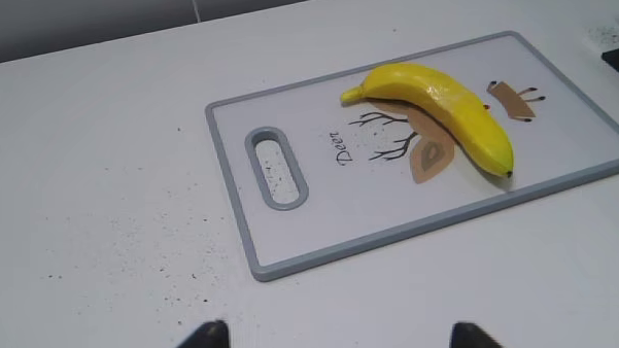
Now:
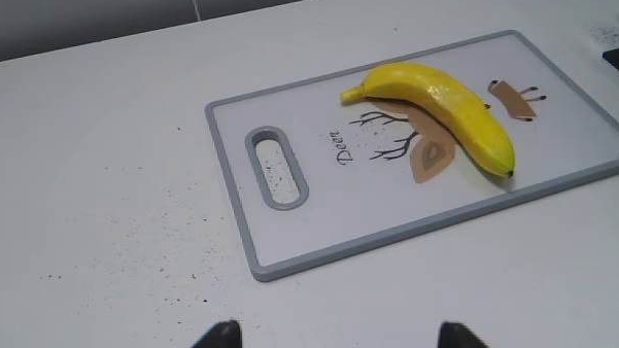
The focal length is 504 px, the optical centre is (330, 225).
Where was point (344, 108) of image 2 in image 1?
[344, 109]
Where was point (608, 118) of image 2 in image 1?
[606, 119]
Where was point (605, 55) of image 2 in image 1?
[603, 55]
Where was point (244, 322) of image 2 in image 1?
[243, 322]
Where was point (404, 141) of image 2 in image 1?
[403, 141]
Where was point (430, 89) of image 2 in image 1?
[429, 89]
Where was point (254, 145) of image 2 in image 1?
[254, 146]
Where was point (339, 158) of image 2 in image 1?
[338, 158]
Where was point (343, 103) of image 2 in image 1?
[343, 104]
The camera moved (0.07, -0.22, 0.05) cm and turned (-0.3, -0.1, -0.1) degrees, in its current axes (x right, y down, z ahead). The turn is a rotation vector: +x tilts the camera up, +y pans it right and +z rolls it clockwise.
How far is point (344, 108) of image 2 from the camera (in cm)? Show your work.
Match in image 1: (344, 109)
Lens distortion: small
Without the rotation = (344, 109) rotated by (0.3, 0.1, 0.1) degrees = (345, 106)
Parallax in y = 106 − 108 = -2 px, too small to triangulate
Depth ≈ 51.3 cm
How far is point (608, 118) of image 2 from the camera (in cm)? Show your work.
Match in image 1: (606, 119)
Lens distortion: small
Without the rotation = (606, 119) rotated by (0.3, 0.1, 0.1) degrees = (608, 117)
Parallax in y = 117 − 118 = -1 px, too small to triangulate
Depth ≈ 47.7 cm
